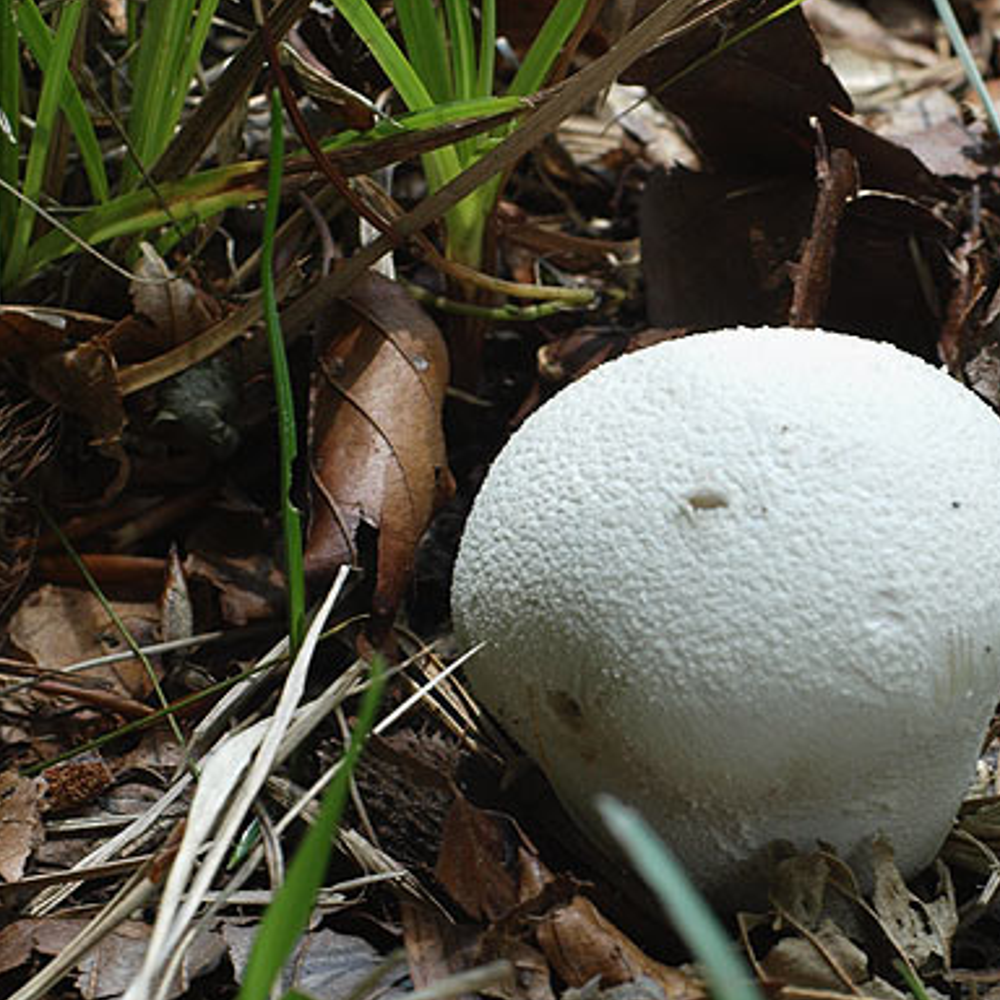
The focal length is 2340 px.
A gripper closing on the curled dry leaf at column 376, row 436 needs an opening of about 15 mm.
The white mushroom at column 756, row 597 sits 211 mm from the camera.
